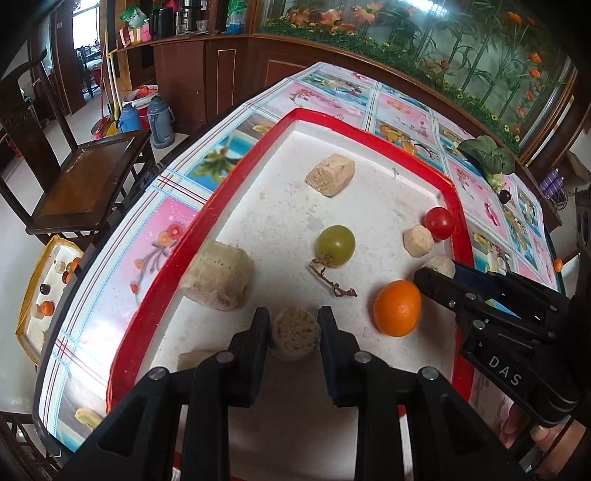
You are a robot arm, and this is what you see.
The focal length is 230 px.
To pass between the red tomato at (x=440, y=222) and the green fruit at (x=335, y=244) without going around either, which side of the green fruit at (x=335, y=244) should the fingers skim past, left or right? right
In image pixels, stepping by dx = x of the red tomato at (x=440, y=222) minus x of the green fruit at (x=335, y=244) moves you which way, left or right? right
